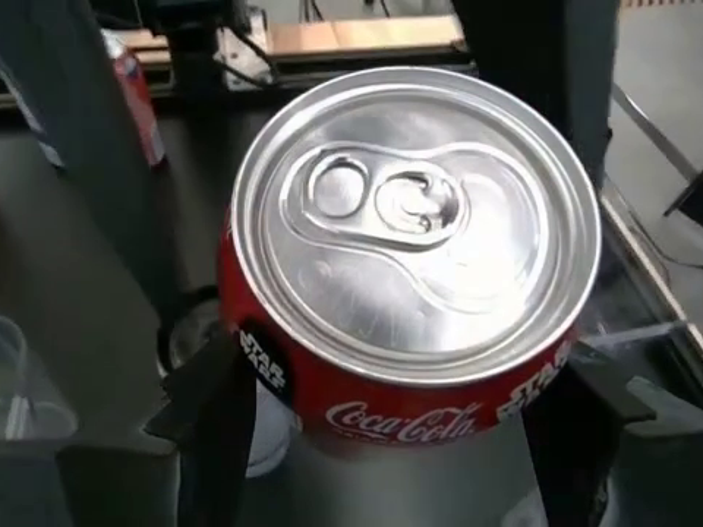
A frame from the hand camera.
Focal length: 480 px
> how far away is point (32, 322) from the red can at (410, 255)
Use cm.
40.5 cm
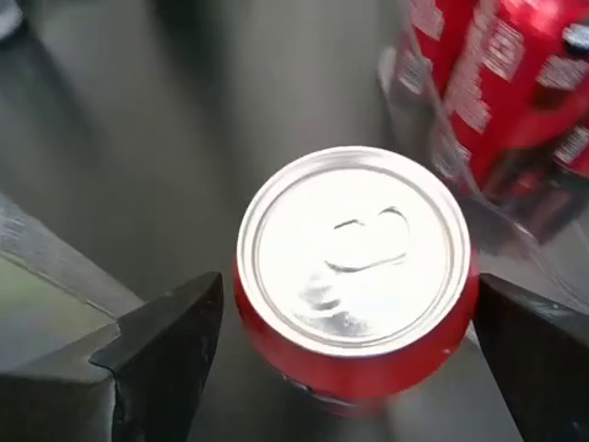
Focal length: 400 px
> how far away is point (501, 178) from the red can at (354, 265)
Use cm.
16.1 cm
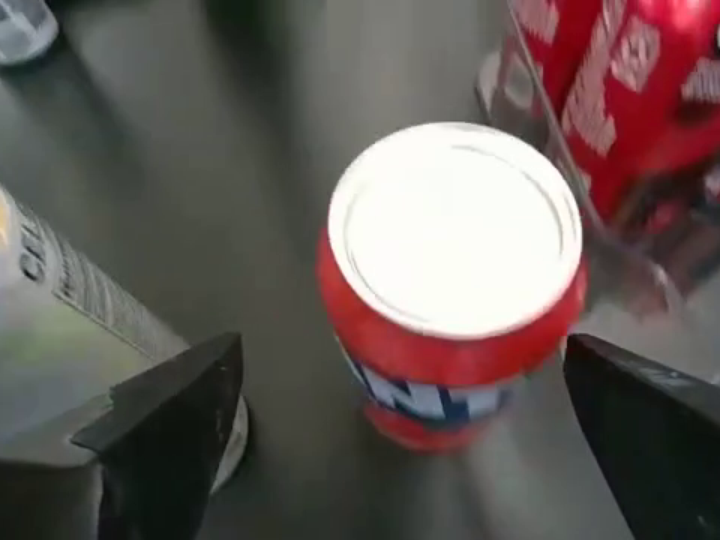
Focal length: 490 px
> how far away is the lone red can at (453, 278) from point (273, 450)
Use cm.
14.3 cm
